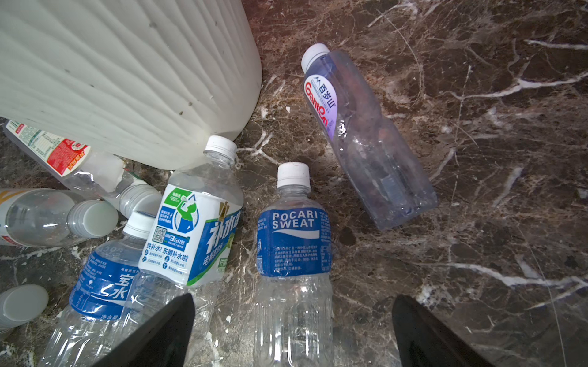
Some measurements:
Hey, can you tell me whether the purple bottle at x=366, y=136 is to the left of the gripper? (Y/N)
N
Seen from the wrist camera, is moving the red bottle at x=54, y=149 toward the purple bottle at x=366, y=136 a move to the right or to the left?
right
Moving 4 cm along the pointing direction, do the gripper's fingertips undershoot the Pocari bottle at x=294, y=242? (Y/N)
Y
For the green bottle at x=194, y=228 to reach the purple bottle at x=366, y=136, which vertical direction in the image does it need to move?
up
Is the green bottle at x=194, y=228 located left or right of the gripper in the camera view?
left
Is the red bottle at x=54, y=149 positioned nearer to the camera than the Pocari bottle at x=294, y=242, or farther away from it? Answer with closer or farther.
farther
